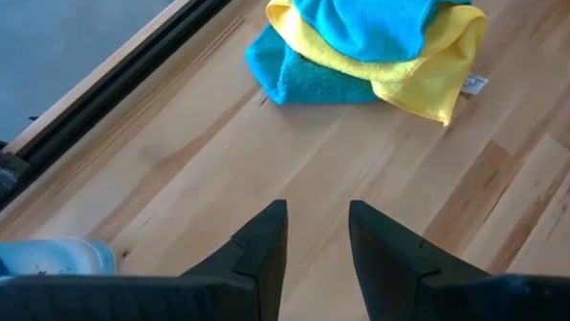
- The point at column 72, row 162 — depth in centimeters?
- 31 cm.
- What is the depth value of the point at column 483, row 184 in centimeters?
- 32 cm.
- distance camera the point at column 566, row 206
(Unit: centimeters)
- 32 cm.
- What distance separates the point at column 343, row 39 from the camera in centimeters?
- 30 cm.
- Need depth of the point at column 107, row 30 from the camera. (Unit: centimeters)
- 125 cm.
